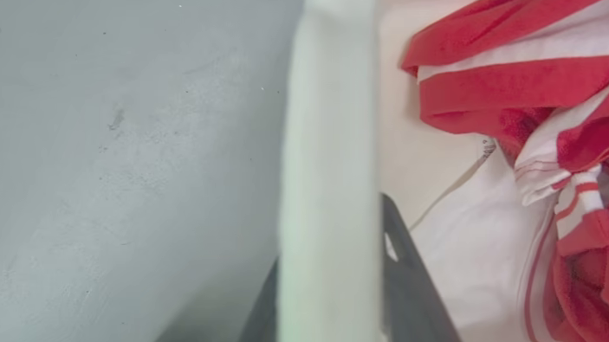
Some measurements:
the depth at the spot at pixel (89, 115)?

Approx. 41.7 cm

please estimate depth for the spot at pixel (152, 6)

Approx. 41.0 cm

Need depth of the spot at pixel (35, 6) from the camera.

Approx. 40.7 cm

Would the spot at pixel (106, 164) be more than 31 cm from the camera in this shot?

Yep

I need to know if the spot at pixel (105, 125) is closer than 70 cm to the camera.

Yep

